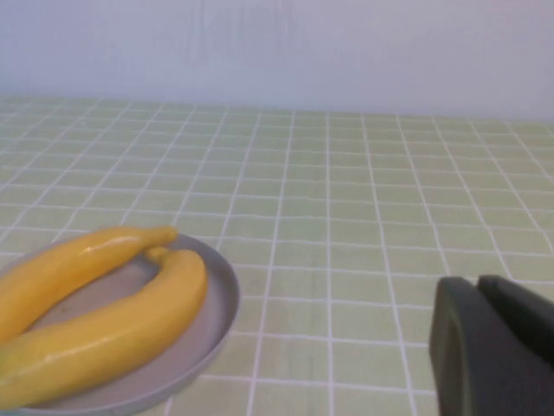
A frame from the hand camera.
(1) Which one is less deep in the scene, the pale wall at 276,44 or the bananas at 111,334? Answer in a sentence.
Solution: I'd say the bananas.
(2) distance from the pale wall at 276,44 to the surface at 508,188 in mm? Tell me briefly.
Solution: Approximately 353 millimetres.
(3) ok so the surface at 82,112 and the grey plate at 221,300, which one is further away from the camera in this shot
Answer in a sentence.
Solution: It's the surface at 82,112.
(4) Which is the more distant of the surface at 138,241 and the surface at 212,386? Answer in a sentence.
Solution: My answer is the surface at 138,241.
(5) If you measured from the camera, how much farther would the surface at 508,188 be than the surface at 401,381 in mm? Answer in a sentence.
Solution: Depth difference is 246 millimetres.
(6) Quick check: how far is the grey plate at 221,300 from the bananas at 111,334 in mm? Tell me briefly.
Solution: About 97 millimetres.
